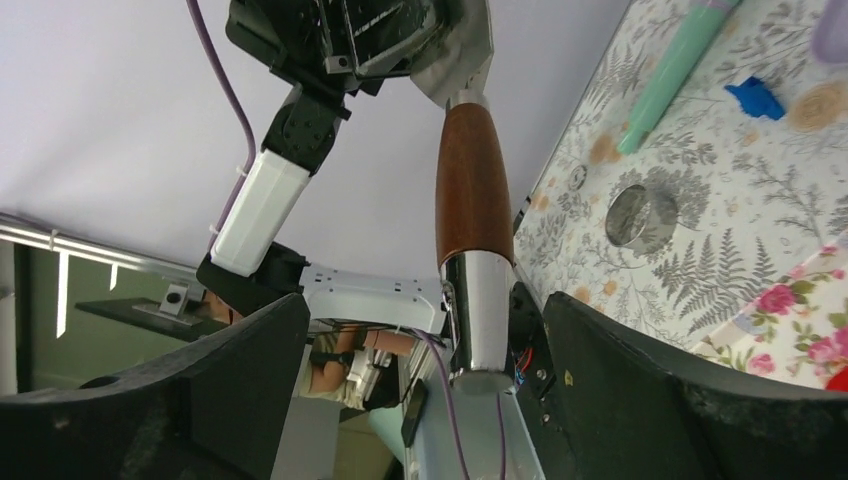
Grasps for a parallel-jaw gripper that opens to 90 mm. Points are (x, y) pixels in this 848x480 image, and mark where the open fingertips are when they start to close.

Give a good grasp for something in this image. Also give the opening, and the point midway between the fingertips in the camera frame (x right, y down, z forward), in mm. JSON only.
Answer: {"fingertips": [[627, 259], [663, 183]], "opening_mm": 90, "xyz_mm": [239, -25, 474]}

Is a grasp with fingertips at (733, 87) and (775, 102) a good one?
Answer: No

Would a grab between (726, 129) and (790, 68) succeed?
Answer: Yes

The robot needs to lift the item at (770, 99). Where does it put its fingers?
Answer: [[735, 121], [781, 81]]

